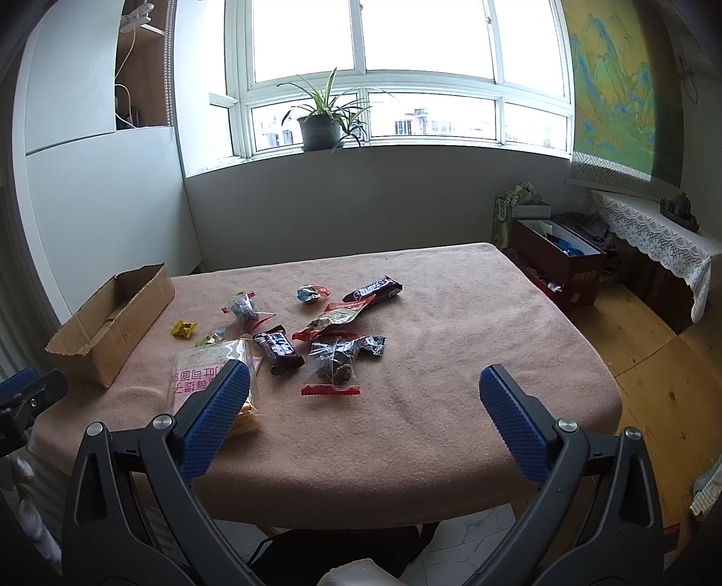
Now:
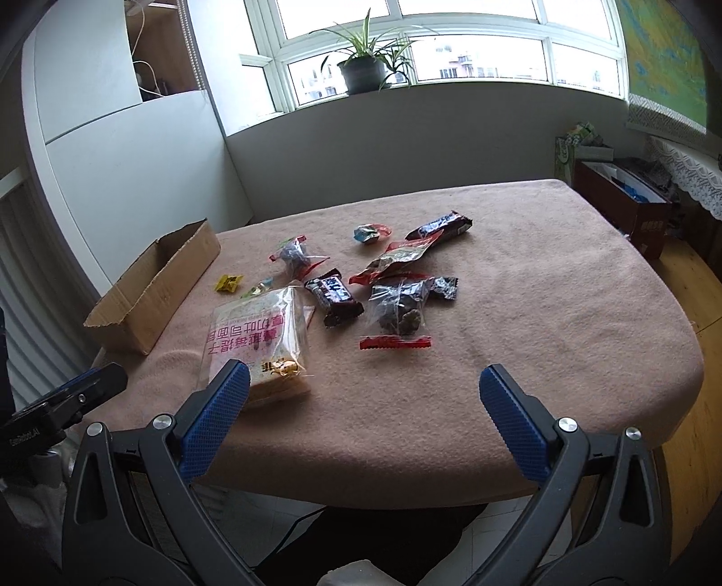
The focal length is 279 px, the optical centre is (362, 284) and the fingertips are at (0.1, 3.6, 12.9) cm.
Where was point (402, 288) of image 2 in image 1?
[336, 345]
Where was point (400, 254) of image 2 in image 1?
[336, 315]
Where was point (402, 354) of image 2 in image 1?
[336, 400]
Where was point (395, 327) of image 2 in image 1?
[330, 378]
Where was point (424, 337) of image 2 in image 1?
[354, 386]
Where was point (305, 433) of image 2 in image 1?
[258, 462]
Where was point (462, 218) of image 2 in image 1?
[393, 283]
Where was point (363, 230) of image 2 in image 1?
[305, 290]
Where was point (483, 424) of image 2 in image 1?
[404, 454]
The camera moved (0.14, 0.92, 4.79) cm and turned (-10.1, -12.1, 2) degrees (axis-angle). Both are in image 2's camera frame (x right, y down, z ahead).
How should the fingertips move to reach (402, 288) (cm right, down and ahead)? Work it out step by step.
Same point in image 1: (336, 345)
Lens distortion: small
Without the rotation = (336, 345) rotated by (10.1, 12.1, -2) degrees = (396, 295)
Shift in y = 295 − 288 = 7 px, too small to triangulate
Depth ≈ 23.0 cm
Right of the camera = (x − centre x) × depth ÷ focal length = (402 − 362) × 23.0 ÷ 279 = 3.3 cm
Down from the camera = (y − centre y) × depth ÷ focal length = (288 − 284) × 23.0 ÷ 279 = 0.3 cm
Offset = (right, down, depth) − fingertips = (3.3, 0.3, 23.0) − (0.1, 3.6, 12.9) = (3.2, -3.3, 10.1) cm
Would closing now pinch that exact spot? no
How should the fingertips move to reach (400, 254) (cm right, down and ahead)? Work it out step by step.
Same point in image 1: (336, 315)
Lens distortion: too large to triangulate
Depth ≈ 27.5 cm
Right of the camera = (x − centre x) × depth ÷ focal length = (400 − 362) × 27.5 ÷ 279 = 3.7 cm
Down from the camera = (y − centre y) × depth ÷ focal length = (254 − 284) × 27.5 ÷ 279 = -3.0 cm
Offset = (right, down, depth) − fingertips = (3.7, -3.0, 27.5) − (0.1, 3.6, 12.9) = (3.6, -6.6, 14.6) cm
Would closing now pinch that exact spot? no
